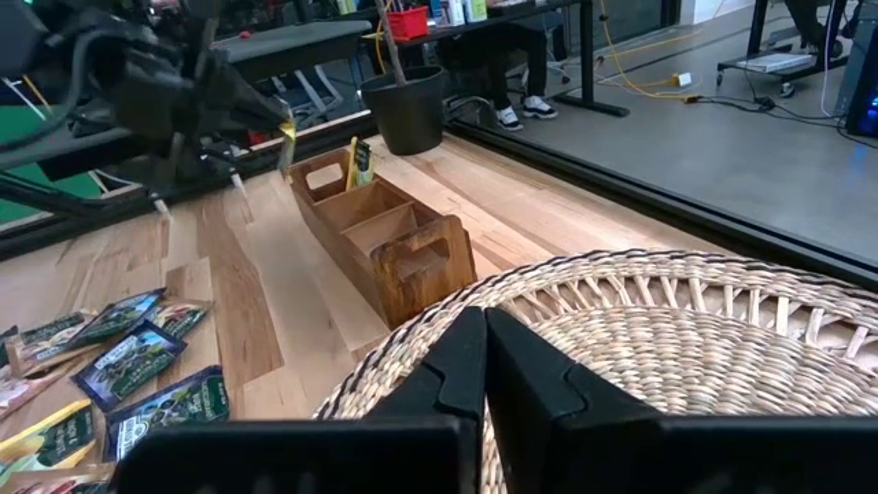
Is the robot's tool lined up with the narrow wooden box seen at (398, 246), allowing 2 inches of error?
no
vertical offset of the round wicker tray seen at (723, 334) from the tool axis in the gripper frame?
down 3.3 inches
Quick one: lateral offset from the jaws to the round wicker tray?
right 6.0 inches
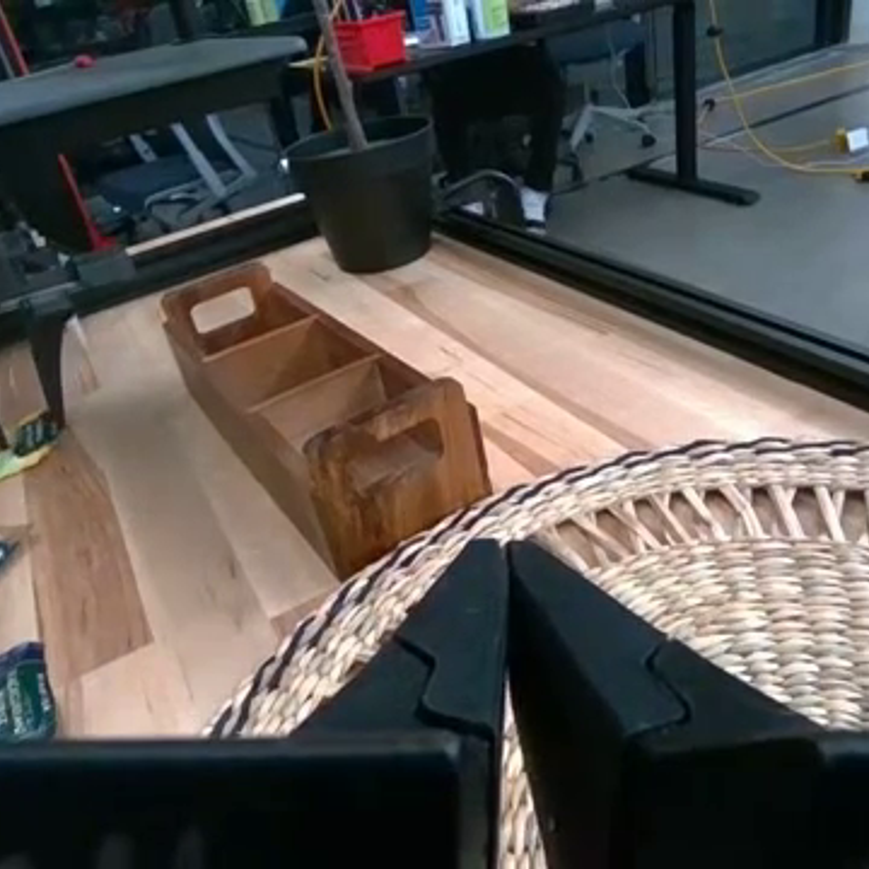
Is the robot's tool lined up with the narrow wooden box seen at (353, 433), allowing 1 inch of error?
no
